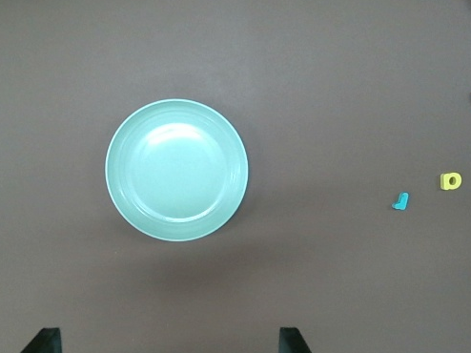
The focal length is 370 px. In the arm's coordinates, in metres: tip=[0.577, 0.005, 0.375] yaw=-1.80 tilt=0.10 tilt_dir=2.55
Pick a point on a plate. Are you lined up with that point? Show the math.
Plate: at (175, 163)
Spot straight below the gripper: (196, 191)
Error right in the picture ≈ -0.030 m
Error up in the picture ≈ 0.041 m
Picture right, in the arm's axes = (cos(yaw), sin(yaw)) = (cos(-1.80), sin(-1.80)) = (-0.227, -0.974)
Picture up, in the arm's axes = (-sin(yaw), cos(yaw)) = (0.974, -0.227)
Move = error right × picture right + error up × picture up = -0.030 × (-0.227, -0.974) + 0.041 × (0.974, -0.227) = (0.047, 0.020) m
New position = tip + move = (0.577, 0.005) + (0.047, 0.020) = (0.624, 0.025) m
Distance to move = √(0.047² + 0.020²) = 0.051 m
Lined up (within 0.02 m)? 0.051 ≥ 0.02, so no
